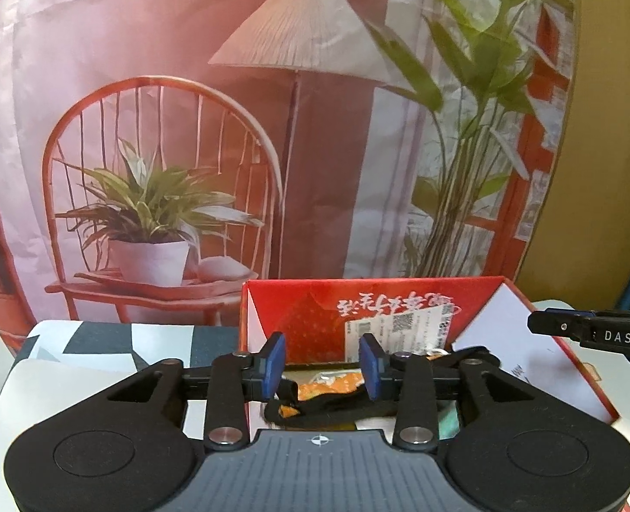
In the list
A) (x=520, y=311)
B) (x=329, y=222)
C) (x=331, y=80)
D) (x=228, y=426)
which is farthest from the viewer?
(x=329, y=222)

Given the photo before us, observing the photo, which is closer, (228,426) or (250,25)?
(228,426)

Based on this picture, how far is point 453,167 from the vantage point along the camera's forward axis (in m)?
0.434

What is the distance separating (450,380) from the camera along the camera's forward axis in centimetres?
8.5

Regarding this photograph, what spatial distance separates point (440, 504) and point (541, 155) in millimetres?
582

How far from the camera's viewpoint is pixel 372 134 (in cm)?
39.7

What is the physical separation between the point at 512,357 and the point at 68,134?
0.612m

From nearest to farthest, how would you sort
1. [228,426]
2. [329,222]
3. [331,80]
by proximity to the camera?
[228,426] → [331,80] → [329,222]

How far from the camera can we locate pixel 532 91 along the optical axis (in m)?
0.370

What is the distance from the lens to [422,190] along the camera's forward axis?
448mm

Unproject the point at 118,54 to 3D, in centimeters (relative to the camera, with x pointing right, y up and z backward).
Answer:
(-24.9, 25.3, -28.5)

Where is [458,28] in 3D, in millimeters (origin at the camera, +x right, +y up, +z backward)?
(192, 309, -319)

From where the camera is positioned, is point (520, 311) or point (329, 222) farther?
point (329, 222)

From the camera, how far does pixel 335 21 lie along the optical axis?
310 millimetres

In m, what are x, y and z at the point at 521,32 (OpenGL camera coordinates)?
(0.308, 0.340, -0.316)

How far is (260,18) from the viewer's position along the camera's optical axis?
0.297 meters

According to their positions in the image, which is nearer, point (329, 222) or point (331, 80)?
point (331, 80)

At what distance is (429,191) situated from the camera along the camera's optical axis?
1.480ft

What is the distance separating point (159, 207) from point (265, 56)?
0.246 m

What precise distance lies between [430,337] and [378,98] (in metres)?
0.300

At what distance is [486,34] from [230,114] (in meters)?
0.374

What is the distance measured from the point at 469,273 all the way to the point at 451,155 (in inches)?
9.01

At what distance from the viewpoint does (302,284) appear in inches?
10.99
